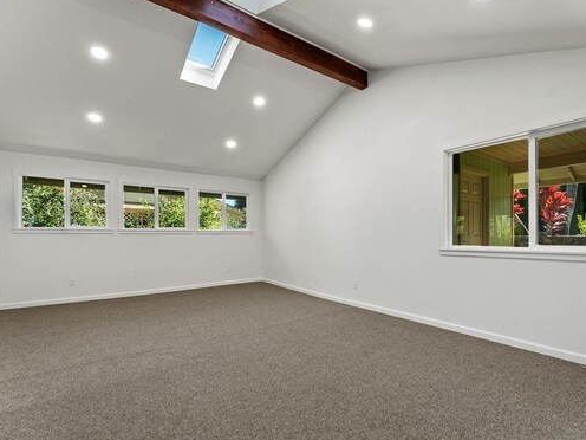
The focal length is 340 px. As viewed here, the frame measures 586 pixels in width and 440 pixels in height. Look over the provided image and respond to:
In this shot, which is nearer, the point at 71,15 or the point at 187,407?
the point at 187,407

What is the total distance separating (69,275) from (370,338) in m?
4.91

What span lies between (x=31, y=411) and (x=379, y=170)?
408cm

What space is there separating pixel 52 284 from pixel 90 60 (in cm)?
347

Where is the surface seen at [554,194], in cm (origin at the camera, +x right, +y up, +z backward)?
(247, 24, -297)

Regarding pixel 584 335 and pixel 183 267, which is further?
pixel 183 267

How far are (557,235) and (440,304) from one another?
1.38 m

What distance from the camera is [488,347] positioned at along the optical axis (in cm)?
305

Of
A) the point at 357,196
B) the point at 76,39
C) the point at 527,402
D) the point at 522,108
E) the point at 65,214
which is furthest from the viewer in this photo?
the point at 65,214

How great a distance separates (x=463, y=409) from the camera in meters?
2.00

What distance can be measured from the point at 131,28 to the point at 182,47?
1.75 ft

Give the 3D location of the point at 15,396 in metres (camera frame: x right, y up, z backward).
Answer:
(-1.88, -1.22, -2.49)

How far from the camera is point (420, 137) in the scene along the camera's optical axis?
13.2 feet

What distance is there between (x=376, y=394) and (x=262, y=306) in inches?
117

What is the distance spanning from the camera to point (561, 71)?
2796 millimetres

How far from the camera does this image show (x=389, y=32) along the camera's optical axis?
3292mm

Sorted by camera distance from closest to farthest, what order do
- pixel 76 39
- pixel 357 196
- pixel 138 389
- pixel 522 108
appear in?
pixel 138 389
pixel 522 108
pixel 76 39
pixel 357 196

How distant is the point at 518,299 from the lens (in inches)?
119

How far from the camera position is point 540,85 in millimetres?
2948

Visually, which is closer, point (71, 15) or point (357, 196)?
point (71, 15)

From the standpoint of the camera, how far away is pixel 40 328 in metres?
4.23

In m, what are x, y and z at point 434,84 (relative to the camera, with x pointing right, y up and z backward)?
(1.67, 1.58, -3.86)

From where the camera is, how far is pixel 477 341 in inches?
127
